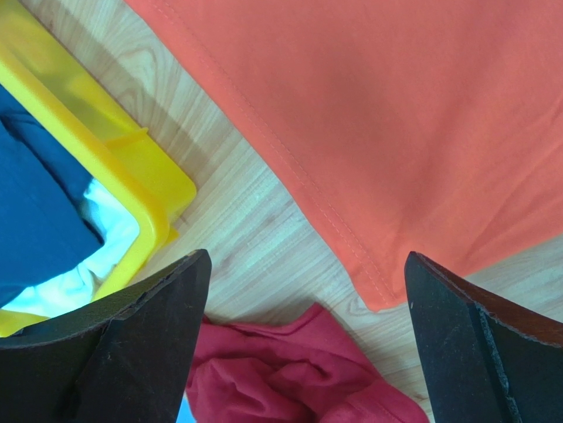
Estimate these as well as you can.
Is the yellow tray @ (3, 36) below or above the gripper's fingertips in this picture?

Above.

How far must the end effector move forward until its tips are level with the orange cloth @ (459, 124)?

Around 0.074 m.

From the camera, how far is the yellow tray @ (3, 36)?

Around 0.218 m.

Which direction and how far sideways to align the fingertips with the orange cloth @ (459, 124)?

Right: 0.074 m.

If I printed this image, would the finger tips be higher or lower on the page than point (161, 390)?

Higher.

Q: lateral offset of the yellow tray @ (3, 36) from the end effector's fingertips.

Left: 0.178 m.

